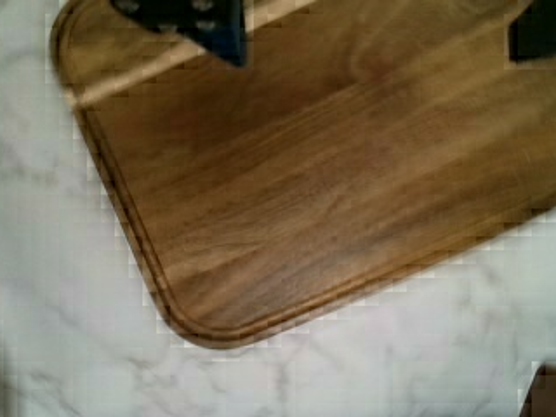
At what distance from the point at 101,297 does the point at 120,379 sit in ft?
0.21

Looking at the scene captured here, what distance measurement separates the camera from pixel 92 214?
0.42m

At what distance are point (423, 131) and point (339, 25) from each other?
10.6 centimetres

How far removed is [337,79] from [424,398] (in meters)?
0.25

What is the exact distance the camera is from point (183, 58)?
0.42 metres

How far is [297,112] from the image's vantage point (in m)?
0.41

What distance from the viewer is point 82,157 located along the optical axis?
0.42 m

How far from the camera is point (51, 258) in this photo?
0.42 m

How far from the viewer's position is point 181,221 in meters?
0.41

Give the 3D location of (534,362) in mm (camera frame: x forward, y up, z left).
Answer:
(417, -118, -196)

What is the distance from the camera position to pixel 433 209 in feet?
1.34

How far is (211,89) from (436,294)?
23.7 centimetres

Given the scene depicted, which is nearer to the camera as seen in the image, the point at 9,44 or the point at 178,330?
the point at 178,330

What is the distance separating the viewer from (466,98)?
41.8 centimetres

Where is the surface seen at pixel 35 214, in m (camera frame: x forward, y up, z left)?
(0.419, -0.005, 0.190)

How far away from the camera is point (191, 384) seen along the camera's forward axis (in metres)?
0.41

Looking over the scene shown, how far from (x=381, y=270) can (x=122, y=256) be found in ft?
0.65

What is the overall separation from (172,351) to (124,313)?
0.05 metres

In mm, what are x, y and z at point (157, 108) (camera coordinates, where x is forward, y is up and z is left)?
(415, 78, 94)
